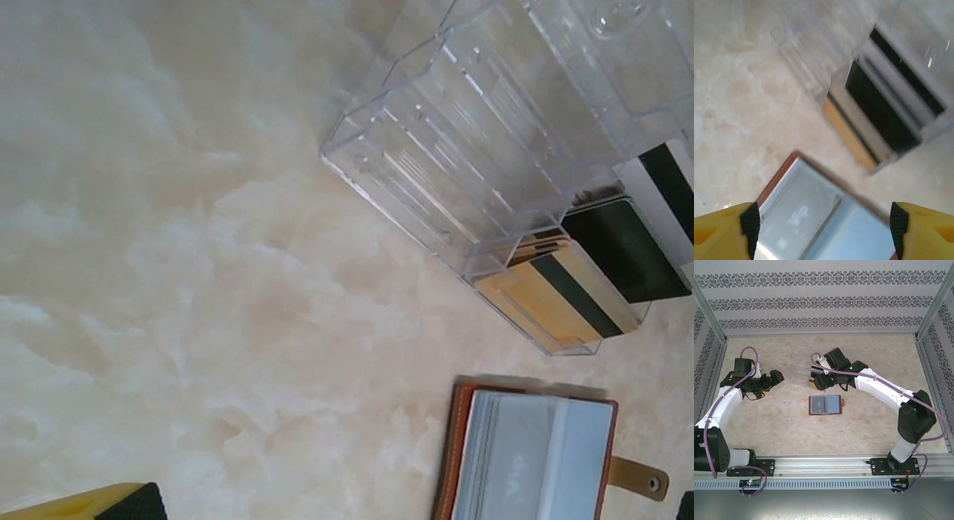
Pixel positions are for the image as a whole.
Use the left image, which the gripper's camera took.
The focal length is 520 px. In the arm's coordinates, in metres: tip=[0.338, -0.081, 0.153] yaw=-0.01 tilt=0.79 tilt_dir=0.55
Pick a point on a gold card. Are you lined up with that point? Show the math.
Gold card: pixel (551, 288)
Where the gripper would land if lowered vertically: (184, 391)
Error right in the picture ≈ 0.176 m
Error up in the picture ≈ 0.041 m
Picture right, in the arm's axes = (cos(yaw), sin(yaw)) = (cos(-0.01), sin(-0.01)) = (1.000, -0.010)
Picture up, in the arm's axes = (-sin(yaw), cos(yaw)) = (0.010, 1.000)
Move = error right * picture right + error up * picture up = 0.176 * (1.000, -0.010) + 0.041 * (0.010, 1.000) = (0.176, 0.039) m
Goal = tip + move = (0.338, -0.081) + (0.176, 0.039) = (0.514, -0.042) m
Length of the move = sqrt(0.176^2 + 0.039^2) = 0.180 m
Lined up (within 0.02 m)? 0.180 >= 0.02, so no
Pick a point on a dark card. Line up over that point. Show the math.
Dark card: pixel (624, 247)
Where the gripper would land if lowered vertically: (184, 391)
Error right in the picture ≈ 0.195 m
Error up in the picture ≈ 0.062 m
Picture right, in the arm's axes = (cos(yaw), sin(yaw)) = (cos(-0.01), sin(-0.01)) = (1.000, -0.010)
Picture up, in the arm's axes = (-sin(yaw), cos(yaw)) = (0.010, 1.000)
Move = error right * picture right + error up * picture up = 0.195 * (1.000, -0.010) + 0.062 * (0.010, 1.000) = (0.196, 0.060) m
Goal = tip + move = (0.338, -0.081) + (0.196, 0.060) = (0.534, -0.021) m
Length of the move = sqrt(0.196^2 + 0.060^2) = 0.205 m
Already lined up (within 0.02 m)? 0.205 >= 0.02, so no
